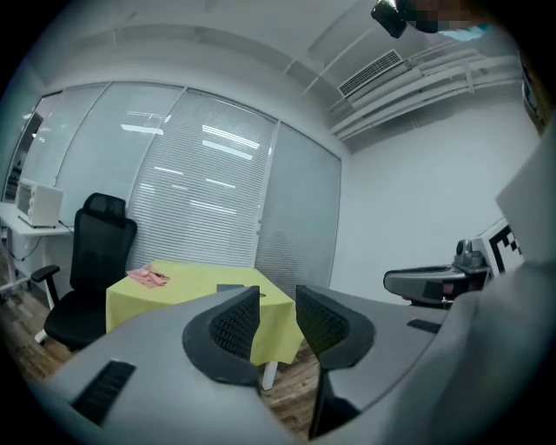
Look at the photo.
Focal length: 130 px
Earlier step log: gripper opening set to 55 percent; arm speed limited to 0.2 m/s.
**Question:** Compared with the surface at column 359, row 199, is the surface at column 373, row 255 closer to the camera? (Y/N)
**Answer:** Y

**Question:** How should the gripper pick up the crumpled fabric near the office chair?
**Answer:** The gripper should pinch a raised fold of the fabric gently and lift it straight up, so as not to drag the covering beneath it.

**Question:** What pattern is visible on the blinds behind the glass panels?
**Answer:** The blinds show a pattern of thin, closely spaced horizontal lines.

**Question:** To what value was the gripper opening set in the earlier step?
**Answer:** The gripper opening was set to 55 percent.

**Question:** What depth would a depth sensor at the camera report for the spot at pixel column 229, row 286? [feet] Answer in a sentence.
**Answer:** The camera sees the spot at pixel column 229, row 286 at a depth of 1.9 feet.

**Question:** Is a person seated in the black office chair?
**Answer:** No, it is unoccupied.

